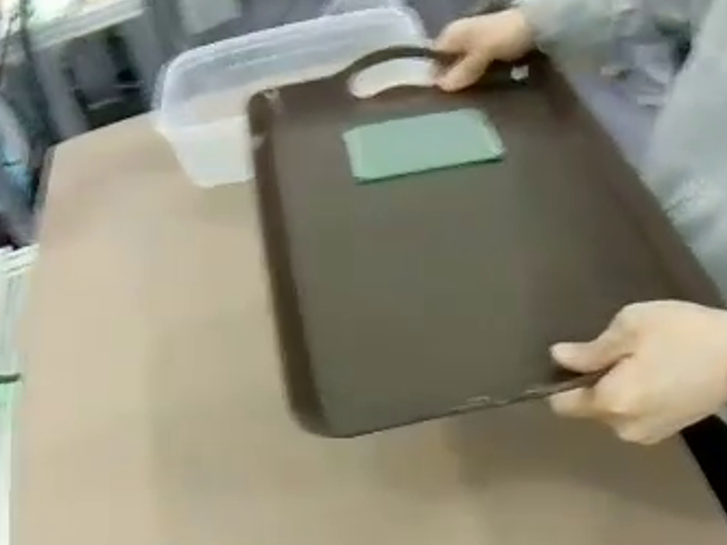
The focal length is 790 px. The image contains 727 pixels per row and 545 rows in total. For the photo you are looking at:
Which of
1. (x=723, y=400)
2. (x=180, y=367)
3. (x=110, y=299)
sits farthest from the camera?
(x=110, y=299)

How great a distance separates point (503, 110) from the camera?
0.681 meters

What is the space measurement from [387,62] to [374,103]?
4.8 centimetres

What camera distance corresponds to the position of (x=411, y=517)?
1.972ft

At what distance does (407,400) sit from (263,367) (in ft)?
0.979

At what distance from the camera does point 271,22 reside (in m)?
3.149

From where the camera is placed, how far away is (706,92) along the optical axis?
0.551 m

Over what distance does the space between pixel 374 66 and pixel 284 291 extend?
282 millimetres

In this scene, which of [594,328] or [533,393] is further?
[594,328]

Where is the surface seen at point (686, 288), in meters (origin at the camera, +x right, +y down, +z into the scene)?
(0.218, 0.008, 0.500)

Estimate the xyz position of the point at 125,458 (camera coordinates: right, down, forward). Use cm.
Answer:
(-22.5, 16.7, 69.2)

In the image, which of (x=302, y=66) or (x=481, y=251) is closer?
(x=481, y=251)

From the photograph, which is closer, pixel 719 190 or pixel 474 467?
pixel 719 190

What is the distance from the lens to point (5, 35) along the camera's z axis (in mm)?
1780

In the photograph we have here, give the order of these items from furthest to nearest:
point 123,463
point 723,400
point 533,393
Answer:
1. point 123,463
2. point 533,393
3. point 723,400

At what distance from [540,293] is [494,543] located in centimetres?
20.4

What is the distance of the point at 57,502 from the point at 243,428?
0.192 metres

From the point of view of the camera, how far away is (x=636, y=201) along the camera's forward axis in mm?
556

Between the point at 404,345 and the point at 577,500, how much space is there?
0.212 m

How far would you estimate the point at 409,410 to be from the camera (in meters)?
0.456

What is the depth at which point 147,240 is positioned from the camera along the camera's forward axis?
907 mm

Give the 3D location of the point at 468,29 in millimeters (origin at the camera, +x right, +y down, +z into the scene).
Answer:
(93, -229, 706)

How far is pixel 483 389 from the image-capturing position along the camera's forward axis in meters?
0.466
